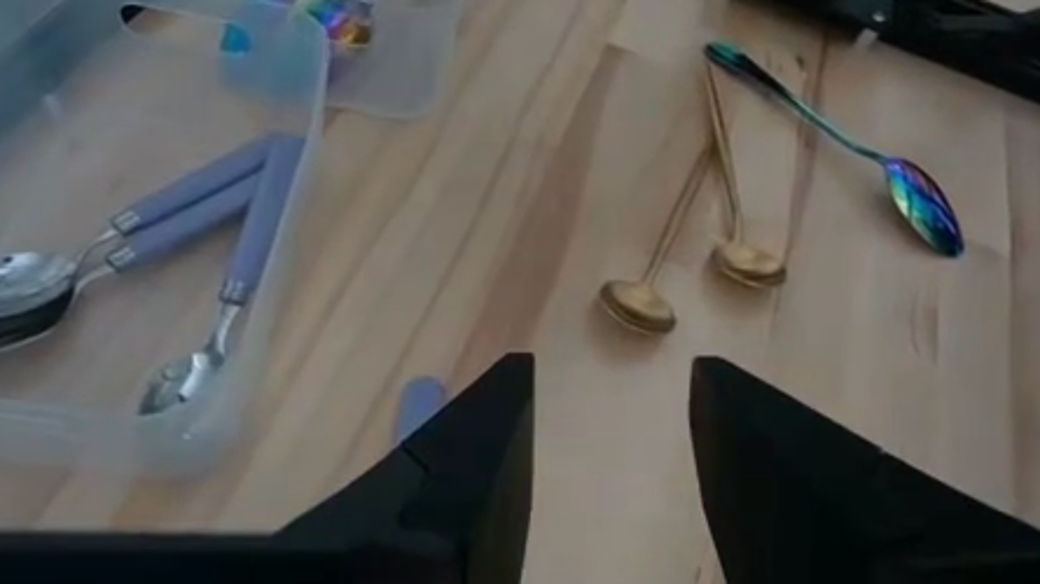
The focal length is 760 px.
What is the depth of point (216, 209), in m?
0.347
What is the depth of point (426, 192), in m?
0.394
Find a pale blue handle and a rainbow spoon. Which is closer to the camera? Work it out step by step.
Pale blue handle: at (281, 164), depth ≈ 36.8 cm
Rainbow spoon: at (919, 202), depth ≈ 44.7 cm
Compare the depths: 36.8 < 44.7
Closer to the camera: pale blue handle
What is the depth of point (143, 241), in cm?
33.0
